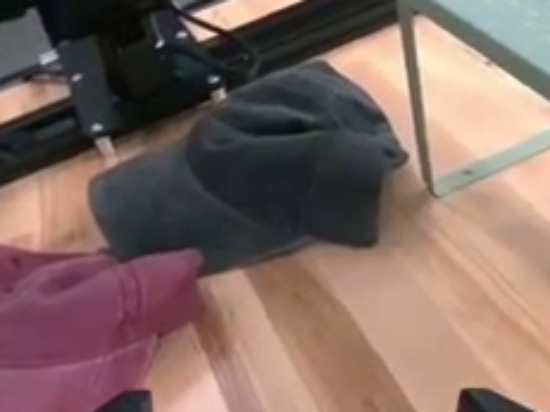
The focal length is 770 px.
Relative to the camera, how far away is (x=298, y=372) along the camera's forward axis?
0.43 m

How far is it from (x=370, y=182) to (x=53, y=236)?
254 millimetres

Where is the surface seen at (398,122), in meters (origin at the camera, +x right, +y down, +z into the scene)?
(0.092, -0.061, 0.596)

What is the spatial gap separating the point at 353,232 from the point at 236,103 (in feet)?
0.46

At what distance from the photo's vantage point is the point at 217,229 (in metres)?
0.51

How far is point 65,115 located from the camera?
2.300 feet

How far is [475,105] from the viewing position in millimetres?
589

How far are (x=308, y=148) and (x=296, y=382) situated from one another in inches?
5.92

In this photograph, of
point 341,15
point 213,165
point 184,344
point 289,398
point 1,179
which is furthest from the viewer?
point 341,15

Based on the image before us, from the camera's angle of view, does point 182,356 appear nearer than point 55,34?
Yes

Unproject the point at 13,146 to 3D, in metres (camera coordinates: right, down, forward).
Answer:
(-0.229, -0.051, 0.674)

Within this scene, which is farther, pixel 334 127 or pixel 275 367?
pixel 334 127

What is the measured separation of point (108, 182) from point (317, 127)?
152mm

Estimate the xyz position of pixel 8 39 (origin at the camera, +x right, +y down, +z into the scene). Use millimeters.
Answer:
(-313, -194, 914)

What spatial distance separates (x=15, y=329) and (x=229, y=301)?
0.13 m

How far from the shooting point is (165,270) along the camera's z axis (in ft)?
1.50

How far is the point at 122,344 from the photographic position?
0.44 metres

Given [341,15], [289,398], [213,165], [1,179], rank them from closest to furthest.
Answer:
[289,398] → [213,165] → [1,179] → [341,15]

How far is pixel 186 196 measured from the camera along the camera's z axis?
1.704ft

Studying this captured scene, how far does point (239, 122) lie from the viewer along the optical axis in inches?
21.54

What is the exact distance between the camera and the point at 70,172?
0.65 meters

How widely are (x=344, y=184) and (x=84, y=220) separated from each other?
220 millimetres
